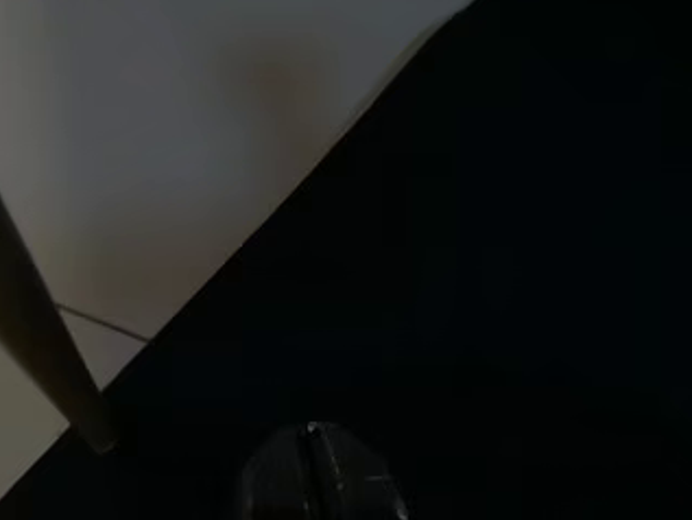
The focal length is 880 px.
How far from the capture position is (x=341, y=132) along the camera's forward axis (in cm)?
78.3

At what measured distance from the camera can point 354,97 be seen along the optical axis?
2.619 ft

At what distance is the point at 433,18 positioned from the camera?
2.685 feet

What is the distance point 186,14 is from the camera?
2.789 feet

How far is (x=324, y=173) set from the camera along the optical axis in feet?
2.539
